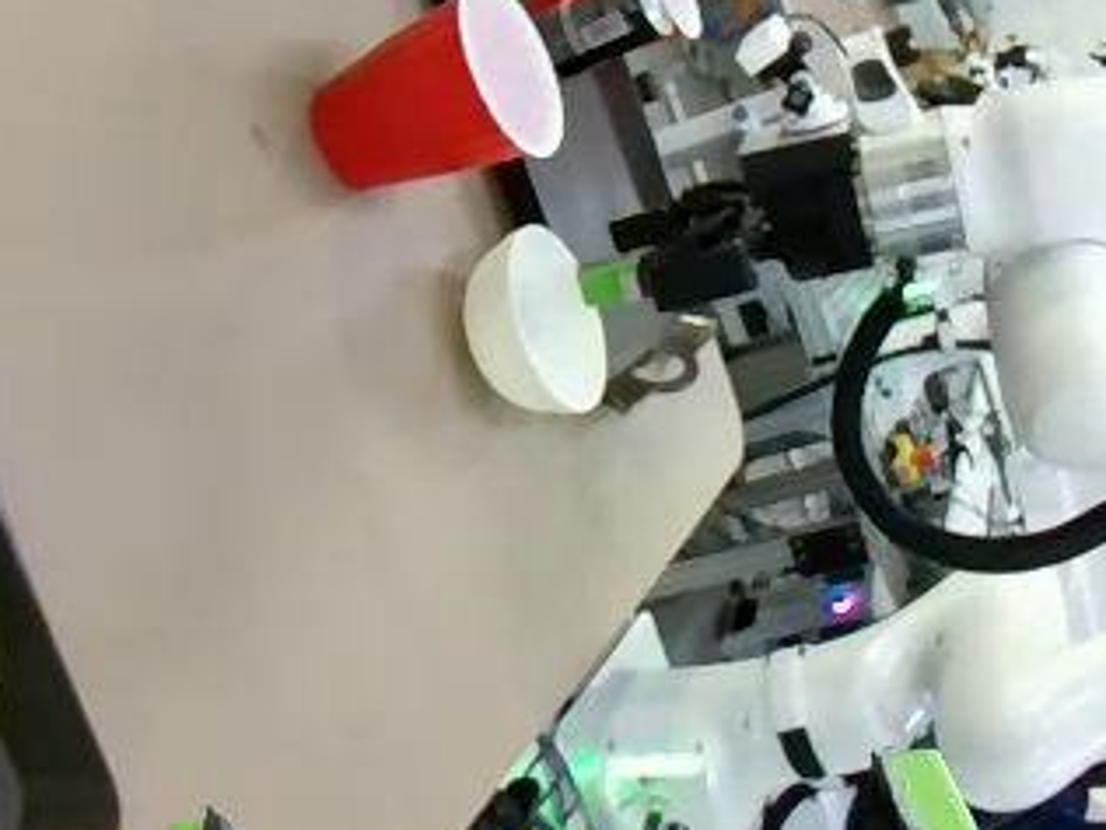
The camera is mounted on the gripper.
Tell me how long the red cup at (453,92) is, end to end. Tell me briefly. I'd put the red cup at (453,92) at 0.129m.
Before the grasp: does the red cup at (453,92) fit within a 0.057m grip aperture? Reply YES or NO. NO
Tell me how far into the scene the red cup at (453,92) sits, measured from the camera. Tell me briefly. It's roughly 0.617m from the lens.
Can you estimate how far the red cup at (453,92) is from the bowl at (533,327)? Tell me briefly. Roughly 0.187m in a straight line.
